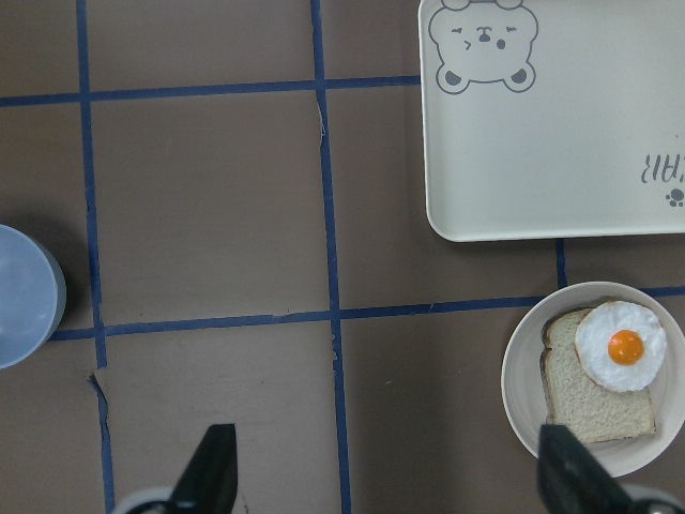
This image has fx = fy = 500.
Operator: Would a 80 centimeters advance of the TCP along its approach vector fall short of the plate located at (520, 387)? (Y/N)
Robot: N
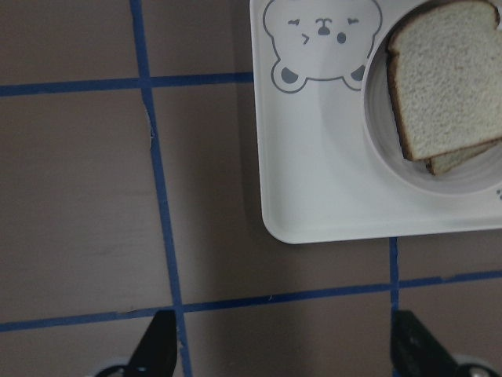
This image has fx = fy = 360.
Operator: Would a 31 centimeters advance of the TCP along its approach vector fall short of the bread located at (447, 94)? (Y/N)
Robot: N
